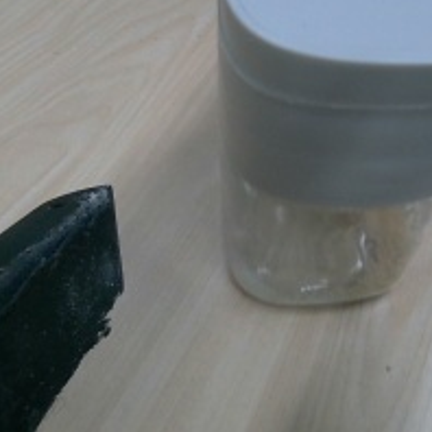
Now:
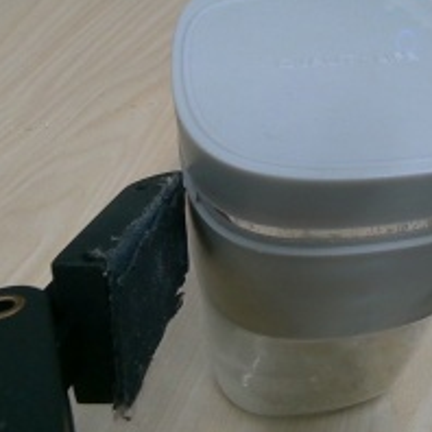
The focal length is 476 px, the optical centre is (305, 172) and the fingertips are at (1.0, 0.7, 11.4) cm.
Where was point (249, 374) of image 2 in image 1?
[261, 258]
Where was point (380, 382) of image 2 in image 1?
[380, 280]
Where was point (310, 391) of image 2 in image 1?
[314, 279]
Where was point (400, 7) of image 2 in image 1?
out of view
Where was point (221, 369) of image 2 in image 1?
[235, 254]
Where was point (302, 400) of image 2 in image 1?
[307, 289]
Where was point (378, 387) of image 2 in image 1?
[378, 285]
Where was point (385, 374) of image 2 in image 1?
[385, 271]
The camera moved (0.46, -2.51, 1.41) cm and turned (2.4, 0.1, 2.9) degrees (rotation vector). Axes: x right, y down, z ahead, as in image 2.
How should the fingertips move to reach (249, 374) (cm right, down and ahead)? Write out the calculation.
Same point in image 1: (261, 258)
Lens distortion: small
Without the rotation = (261, 258) rotated by (-2.4, -0.1, -2.9) degrees = (265, 281)
Shift in y = 281 − 374 = -93 px
Pixels from centre = 281 − 172 = 109 px
Depth = (focal length × move down − pixels from centre × move ahead) / shift = (476 × (-2.51) − 109 × 1.41) / (-93) = (-1194.76 − 153.69) / (-93) = -1348.45 / (-93) = 14.5 cm
Right of the camera = (x − centre x) × depth / focal length = (249 − 305) × 14.5 / 476 = -1.7 cm
Down from the camera = (y − centre y) × depth / focal length = (374 − 172) × 14.5 / 476 = 6.2 cm
From the fingertips = (right, down, depth) − fingertips = (-1.7, 6.2, 14.5) − (1.0, 0.7, 11.4) = (-2.7, 5.5, 3.1) cm
Between the fingers? no
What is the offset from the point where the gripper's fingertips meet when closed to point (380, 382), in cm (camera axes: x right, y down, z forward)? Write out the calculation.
Same point in image 1: (380, 280)
Lens distortion: small
Without the rotation = (380, 280) rotated by (-2.4, -0.1, -2.9) degrees = (386, 297)
Shift in y = 297 − 382 = -85 px
Pixels from centre = 297 − 172 = 125 px
Depth = (focal length × move down − pixels from centre × move ahead) / shift = (476 × (-2.51) − 125 × 1.41) / (-85) = (-1194.76 − 176.25) / (-85) = -1371.01 / (-85) = 16.1 cm
Right of the camera = (x − centre x) × depth / focal length = (380 − 305) × 16.1 / 476 = 2.5 cm
Down from the camera = (y − centre y) × depth / focal length = (382 − 172) × 16.1 / 476 = 7.1 cm
From the fingertips = (right, down, depth) − fingertips = (2.5, 7.1, 16.1) − (1.0, 0.7, 11.4) = (1.5, 6.4, 4.7) cm
Between the fingers? no
